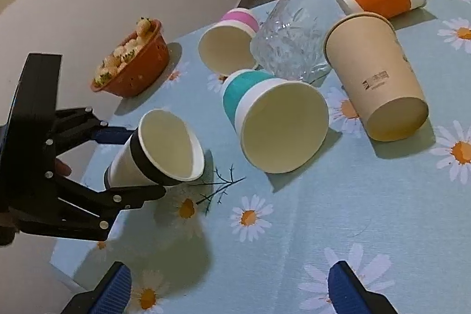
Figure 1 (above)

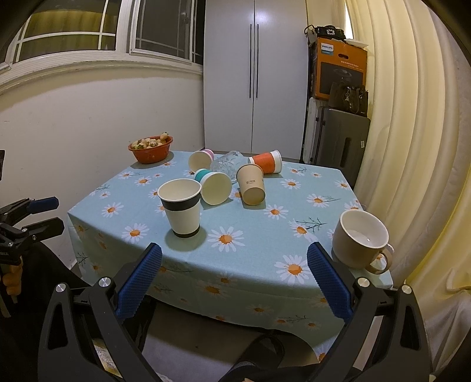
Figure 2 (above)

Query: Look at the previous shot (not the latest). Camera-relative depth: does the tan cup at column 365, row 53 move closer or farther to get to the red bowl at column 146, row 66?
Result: Farther.
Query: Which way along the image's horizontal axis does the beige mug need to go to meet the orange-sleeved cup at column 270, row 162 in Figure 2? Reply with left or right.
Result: Left.
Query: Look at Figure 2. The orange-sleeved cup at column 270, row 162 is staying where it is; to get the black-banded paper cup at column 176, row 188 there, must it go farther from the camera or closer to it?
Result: Farther.
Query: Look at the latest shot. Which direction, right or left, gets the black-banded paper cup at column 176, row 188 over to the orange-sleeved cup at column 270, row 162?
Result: Right.
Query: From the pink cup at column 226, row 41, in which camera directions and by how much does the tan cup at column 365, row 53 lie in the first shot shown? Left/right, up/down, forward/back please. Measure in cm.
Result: 9.9 cm right, then 7.9 cm down, then 13.4 cm back.
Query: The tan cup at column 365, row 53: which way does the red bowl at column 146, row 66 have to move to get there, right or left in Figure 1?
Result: Right.
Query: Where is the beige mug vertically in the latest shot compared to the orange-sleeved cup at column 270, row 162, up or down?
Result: Down.
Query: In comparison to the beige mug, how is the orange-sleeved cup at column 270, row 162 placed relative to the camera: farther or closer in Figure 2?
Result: Farther.
